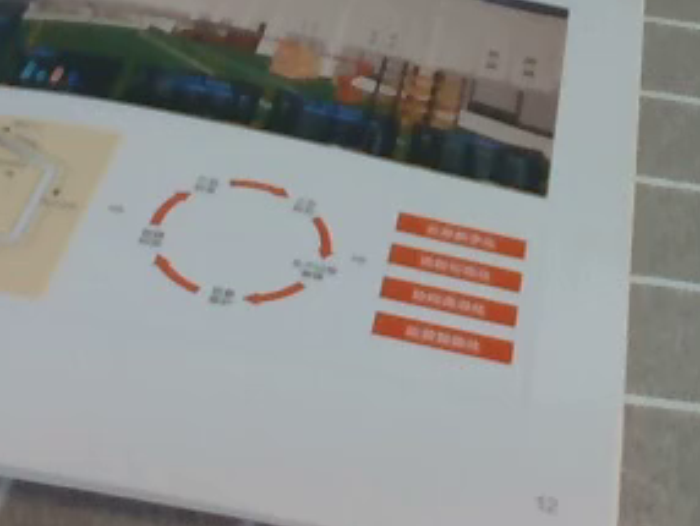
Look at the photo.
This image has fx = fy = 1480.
what depth is the spot at (x=512, y=400) at
1) 0.33 meters
2) 0.22 meters
-> 1)
How much distance separates the camera from the spot at (x=664, y=502)?
1) 0.20 meters
2) 0.31 meters
3) 0.48 meters
-> 2)
Depth comparison between the spot at (x=35, y=517) and the spot at (x=603, y=148): which is farther?
1) the spot at (x=35, y=517)
2) the spot at (x=603, y=148)
-> 2)
